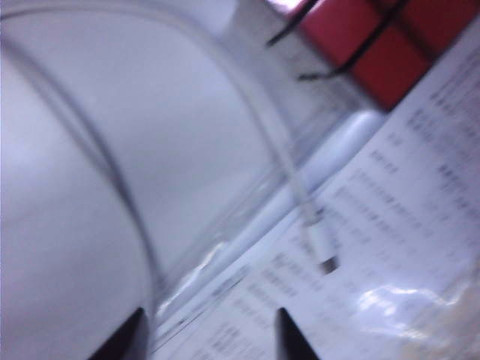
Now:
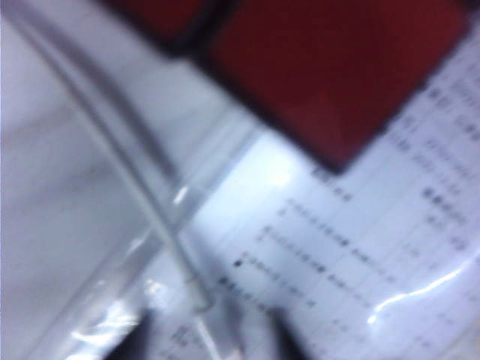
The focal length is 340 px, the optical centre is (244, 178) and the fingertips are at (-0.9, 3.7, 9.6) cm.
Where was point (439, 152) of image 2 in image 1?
[450, 143]
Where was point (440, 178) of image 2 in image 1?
[450, 159]
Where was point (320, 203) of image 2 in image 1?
[377, 173]
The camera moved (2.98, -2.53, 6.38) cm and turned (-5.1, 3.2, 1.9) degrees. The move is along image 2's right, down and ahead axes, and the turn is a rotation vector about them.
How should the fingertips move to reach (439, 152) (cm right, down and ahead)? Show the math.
Match in image 1: (450, 143)
Lens distortion: small
With the camera's turn undone = (450, 143) rotated by (5.1, -3.2, -1.9) degrees = (426, 107)
Shift in y = 107 - 152 = -45 px
Pixels from centre = 107 - 178 = -71 px
Depth = (focal length * move down - pixels from centre * move ahead) / shift = (340 * (-2.53) - (-71) * 6.38) / (-45) = (-860.2 - (-452.98)) / (-45) = -407.22 / (-45) = 9.0 cm
Right of the camera = (x - centre x) * depth / focal length = (439 - 244) * 9.0 / 340 = 5.2 cm
Down from the camera = (y - centre y) * depth / focal length = (152 - 178) * 9.0 / 340 = -0.7 cm
From the fingertips = (right, down, depth) - fingertips = (5.2, -0.7, 9.0) - (-0.9, 3.7, 9.6) = (6.1, -4.4, -0.6) cm
Between the fingers? no
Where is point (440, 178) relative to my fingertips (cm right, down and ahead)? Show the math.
Match in image 1: (450, 159)
Lens distortion: small
With the camera's turn undone = (450, 159) rotated by (5.1, -3.2, -1.9) degrees = (425, 123)
Shift in y = 123 - 178 = -55 px
Pixels from centre = 123 - 178 = -55 px
Depth = (focal length * move down - pixels from centre * move ahead) / shift = (340 * (-2.53) - (-55) * 6.38) / (-55) = (-860.2 - (-350.9)) / (-55) = -509.3 / (-55) = 9.3 cm
Right of the camera = (x - centre x) * depth / focal length = (440 - 244) * 9.3 / 340 = 5.4 cm
Down from the camera = (y - centre y) * depth / focal length = (178 - 178) * 9.3 / 340 = 0.0 cm
From the fingertips = (right, down, depth) - fingertips = (5.4, 0.0, 9.3) - (-0.9, 3.7, 9.6) = (6.3, -3.7, -0.3) cm
Between the fingers? no
